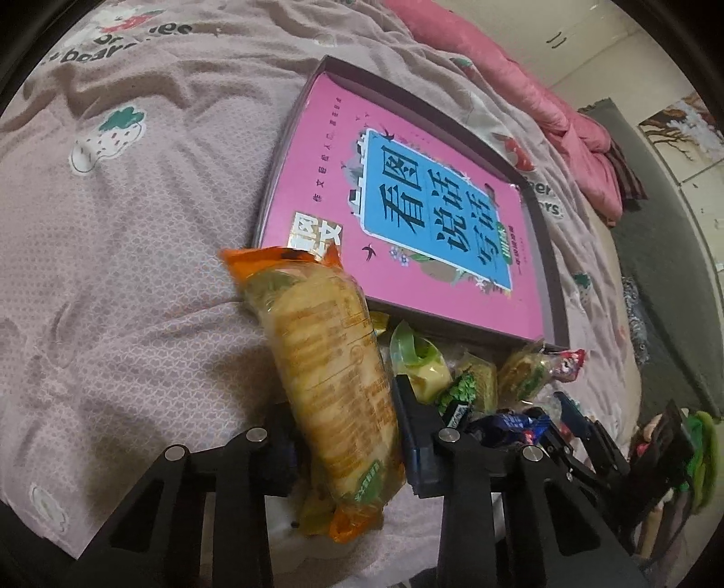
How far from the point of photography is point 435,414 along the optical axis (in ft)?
0.298

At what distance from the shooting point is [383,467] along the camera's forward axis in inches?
3.28

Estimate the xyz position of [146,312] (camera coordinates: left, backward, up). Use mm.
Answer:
(91, -96, -1)

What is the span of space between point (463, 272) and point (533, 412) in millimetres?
126

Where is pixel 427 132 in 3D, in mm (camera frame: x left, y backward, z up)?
(-75, -246, 188)

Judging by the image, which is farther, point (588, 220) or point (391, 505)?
point (588, 220)

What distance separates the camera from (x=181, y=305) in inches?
4.15

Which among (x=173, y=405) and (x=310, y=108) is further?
(x=310, y=108)

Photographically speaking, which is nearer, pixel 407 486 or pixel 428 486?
pixel 428 486

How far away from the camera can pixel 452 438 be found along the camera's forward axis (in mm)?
76

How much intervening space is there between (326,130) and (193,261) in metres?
0.140

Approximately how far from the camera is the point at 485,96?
1.123ft

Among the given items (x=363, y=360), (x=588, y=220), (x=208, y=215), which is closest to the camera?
(x=363, y=360)

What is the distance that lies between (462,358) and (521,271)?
0.501ft

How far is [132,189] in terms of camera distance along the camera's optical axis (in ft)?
0.328

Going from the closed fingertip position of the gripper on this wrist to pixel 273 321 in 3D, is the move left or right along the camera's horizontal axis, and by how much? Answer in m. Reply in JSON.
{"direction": "left", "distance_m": 0.024}

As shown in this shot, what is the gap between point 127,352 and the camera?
0.291ft

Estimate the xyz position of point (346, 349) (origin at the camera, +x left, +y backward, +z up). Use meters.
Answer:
(0.003, -0.086, -0.012)

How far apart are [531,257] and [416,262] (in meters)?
0.192

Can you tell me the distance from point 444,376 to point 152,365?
143 millimetres

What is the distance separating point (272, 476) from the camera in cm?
6.6

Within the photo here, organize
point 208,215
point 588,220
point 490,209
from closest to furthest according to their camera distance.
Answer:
point 208,215 < point 490,209 < point 588,220

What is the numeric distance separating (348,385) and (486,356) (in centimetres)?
15.3

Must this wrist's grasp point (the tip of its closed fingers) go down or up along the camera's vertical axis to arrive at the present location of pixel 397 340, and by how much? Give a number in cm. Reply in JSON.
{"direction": "up", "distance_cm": 1.9}

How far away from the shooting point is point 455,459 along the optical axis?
2.62 inches

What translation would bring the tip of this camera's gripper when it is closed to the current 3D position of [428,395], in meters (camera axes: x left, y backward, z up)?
(-0.038, -0.006, -0.010)

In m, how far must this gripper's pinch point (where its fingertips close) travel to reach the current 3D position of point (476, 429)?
0.073
